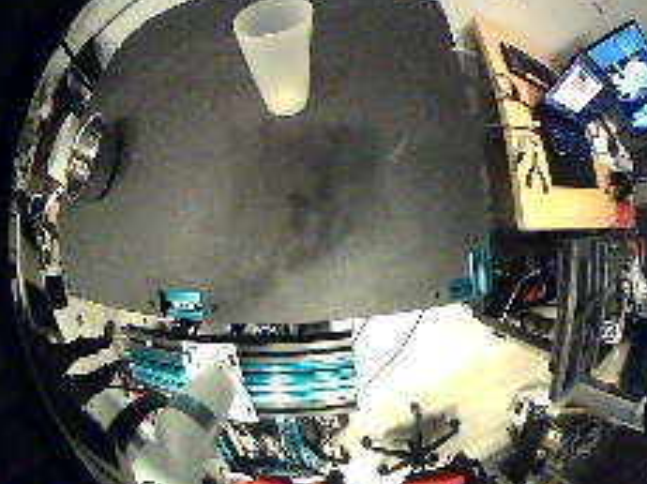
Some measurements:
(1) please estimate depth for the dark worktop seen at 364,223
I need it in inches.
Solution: 12.8in
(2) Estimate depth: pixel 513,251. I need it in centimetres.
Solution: 65.2cm
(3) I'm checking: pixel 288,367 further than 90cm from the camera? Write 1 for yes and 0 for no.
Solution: 0
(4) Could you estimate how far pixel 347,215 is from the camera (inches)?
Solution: 12.9in
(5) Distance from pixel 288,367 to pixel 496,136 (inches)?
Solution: 47.0in
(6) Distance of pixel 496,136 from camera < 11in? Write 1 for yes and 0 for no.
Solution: 0
